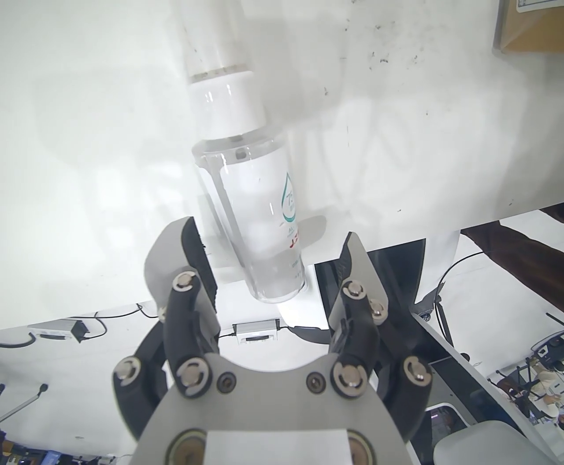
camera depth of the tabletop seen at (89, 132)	9.6 cm
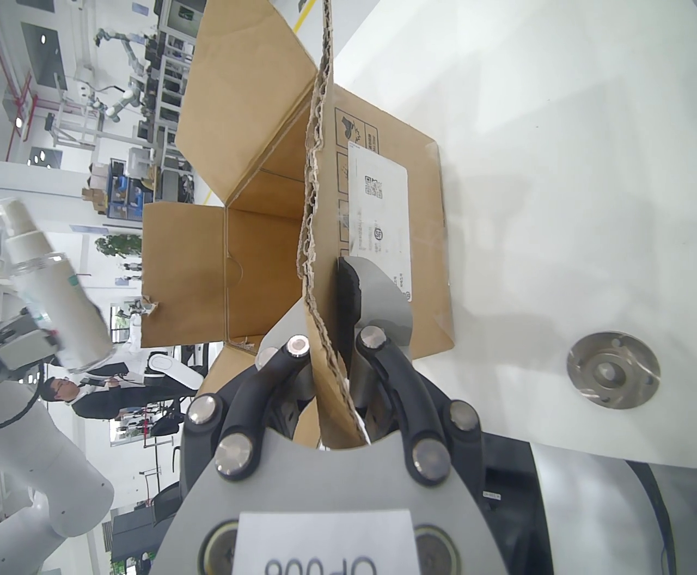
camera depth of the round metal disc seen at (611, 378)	16.9 cm
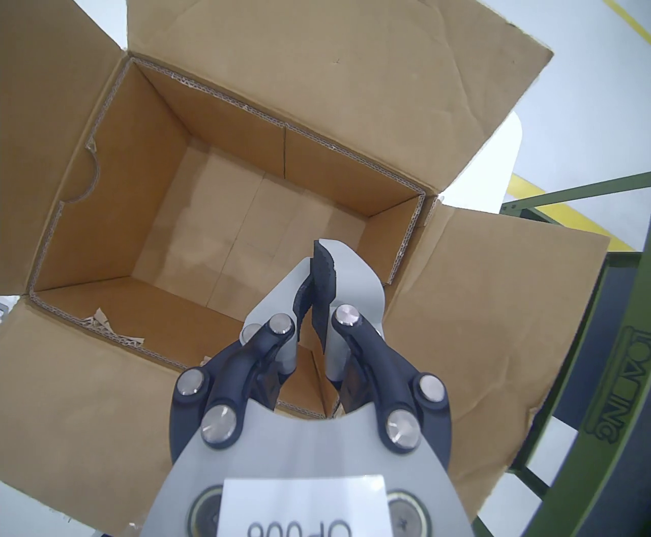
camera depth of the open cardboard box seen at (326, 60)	17.2 cm
